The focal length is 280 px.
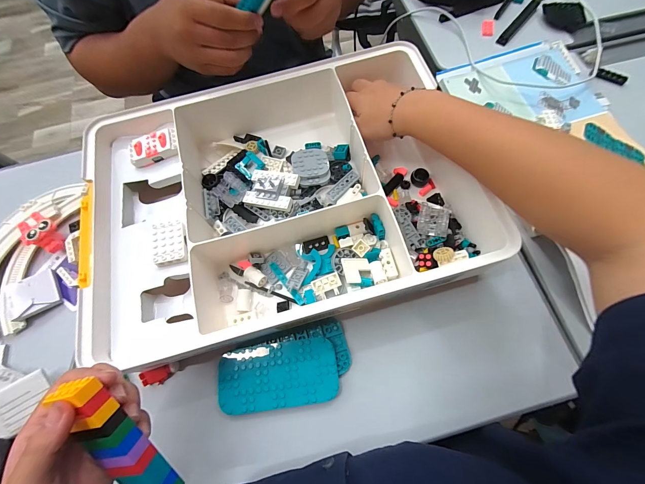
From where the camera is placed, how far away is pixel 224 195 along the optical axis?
0.37 m

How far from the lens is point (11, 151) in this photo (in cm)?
138.4

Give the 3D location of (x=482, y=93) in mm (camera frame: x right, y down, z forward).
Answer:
(240, -222, 422)

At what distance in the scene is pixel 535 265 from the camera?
337mm

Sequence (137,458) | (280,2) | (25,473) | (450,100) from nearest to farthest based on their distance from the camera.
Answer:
(25,473) → (137,458) → (450,100) → (280,2)

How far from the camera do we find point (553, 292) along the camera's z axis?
32.3 cm

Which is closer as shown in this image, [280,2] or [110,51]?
[280,2]

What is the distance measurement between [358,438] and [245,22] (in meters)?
0.46

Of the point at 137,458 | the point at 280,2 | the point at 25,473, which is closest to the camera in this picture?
the point at 25,473

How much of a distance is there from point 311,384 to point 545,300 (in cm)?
28.3

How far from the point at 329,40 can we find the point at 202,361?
1540 mm

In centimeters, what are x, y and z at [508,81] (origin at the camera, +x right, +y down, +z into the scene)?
(28.3, -24.3, 42.8)

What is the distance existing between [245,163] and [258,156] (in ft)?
0.07

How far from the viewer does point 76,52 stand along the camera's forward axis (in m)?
0.46

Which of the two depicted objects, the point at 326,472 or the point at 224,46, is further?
the point at 224,46

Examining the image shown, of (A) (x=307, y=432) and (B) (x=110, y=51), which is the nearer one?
(A) (x=307, y=432)

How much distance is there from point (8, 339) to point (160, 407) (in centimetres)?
21.6

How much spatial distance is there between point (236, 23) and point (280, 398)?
1.330ft

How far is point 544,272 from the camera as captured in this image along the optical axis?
0.33 m

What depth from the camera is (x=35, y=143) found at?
1.44m

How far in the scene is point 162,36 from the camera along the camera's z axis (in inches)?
13.88

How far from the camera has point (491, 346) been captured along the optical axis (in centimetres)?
30.4

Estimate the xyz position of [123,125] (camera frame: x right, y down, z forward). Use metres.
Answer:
(-0.258, -0.151, 0.373)
